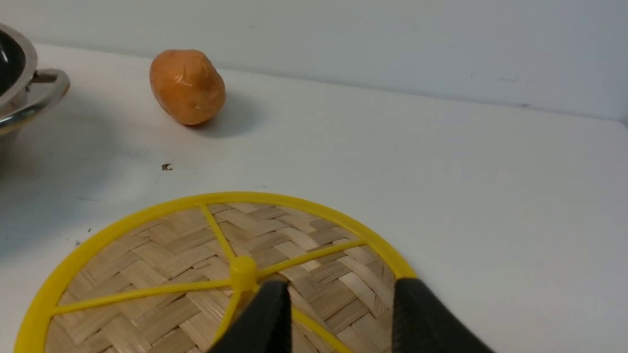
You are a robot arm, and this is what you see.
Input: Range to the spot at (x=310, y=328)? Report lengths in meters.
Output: approx. 0.261 meters
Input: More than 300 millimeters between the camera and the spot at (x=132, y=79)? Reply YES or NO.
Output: YES
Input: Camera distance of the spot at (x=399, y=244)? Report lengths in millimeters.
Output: approx. 371 millimeters
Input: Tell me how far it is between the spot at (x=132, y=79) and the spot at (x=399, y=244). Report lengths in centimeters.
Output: approx. 35.6 centimeters
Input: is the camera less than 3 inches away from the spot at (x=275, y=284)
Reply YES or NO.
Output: NO
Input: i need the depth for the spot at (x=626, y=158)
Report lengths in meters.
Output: approx. 0.514 meters
